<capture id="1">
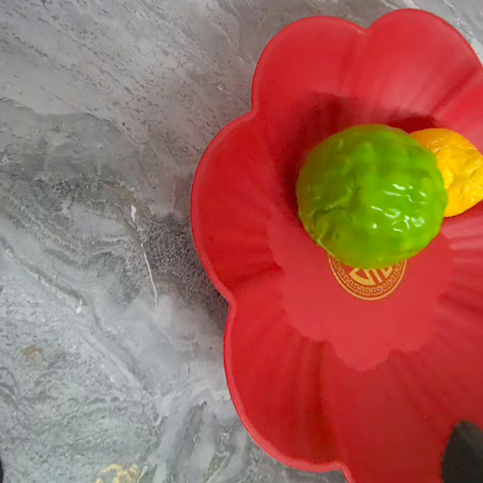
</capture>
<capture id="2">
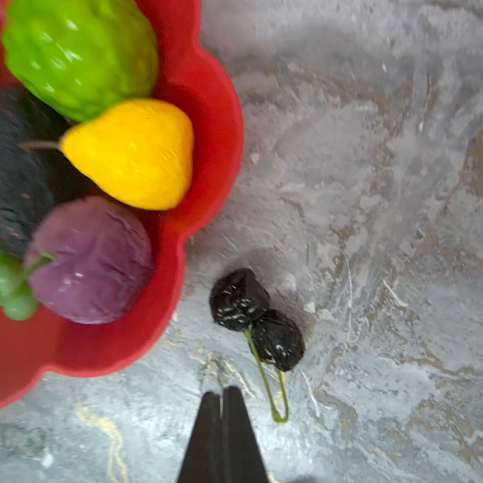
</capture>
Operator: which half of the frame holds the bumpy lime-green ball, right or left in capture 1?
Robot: Right.
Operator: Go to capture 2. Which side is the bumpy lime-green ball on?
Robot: Left.
